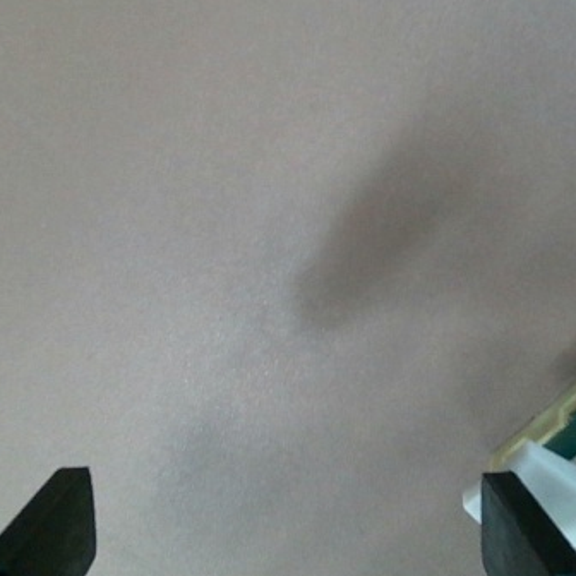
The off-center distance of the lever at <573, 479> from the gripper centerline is 6 cm right.
